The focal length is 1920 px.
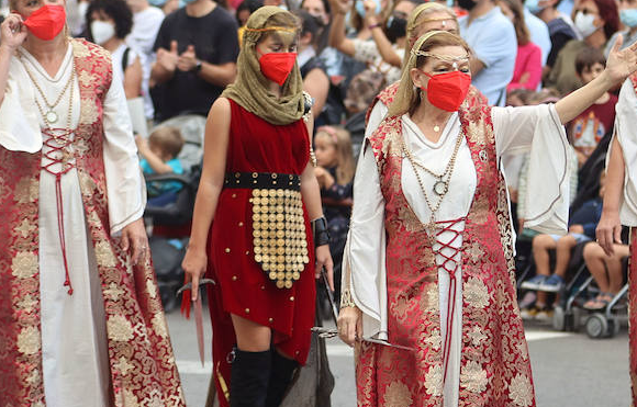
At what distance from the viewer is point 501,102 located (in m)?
12.2

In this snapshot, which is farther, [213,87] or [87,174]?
[213,87]

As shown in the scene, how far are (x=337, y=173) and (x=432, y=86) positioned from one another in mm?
6038

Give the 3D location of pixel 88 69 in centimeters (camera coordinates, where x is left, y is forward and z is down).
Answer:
(89, 749, -52)

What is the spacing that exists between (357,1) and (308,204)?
6.95m

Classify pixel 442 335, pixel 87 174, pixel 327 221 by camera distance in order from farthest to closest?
pixel 327 221 > pixel 87 174 > pixel 442 335

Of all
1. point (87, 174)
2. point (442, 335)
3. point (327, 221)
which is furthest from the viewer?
point (327, 221)

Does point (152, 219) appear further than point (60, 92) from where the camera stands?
Yes

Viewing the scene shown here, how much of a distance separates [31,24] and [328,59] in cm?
688

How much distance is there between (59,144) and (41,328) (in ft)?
2.32

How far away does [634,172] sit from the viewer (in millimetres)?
8168

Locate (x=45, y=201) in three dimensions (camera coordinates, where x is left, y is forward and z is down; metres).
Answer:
(1.04, 7.37, -0.01)

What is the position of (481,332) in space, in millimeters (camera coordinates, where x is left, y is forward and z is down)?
(-538, 6337, 428)

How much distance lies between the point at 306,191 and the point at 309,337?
60 cm

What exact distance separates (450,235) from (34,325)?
6.02 ft

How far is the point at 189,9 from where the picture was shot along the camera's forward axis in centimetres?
1349

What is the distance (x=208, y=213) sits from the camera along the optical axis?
765 cm

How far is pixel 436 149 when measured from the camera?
636 cm

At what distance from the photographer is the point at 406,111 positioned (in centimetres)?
642

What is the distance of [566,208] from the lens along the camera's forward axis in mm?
6563

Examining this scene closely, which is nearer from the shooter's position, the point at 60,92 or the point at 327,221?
the point at 60,92

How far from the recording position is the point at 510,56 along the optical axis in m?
12.3

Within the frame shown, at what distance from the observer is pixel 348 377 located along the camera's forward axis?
10.1 m
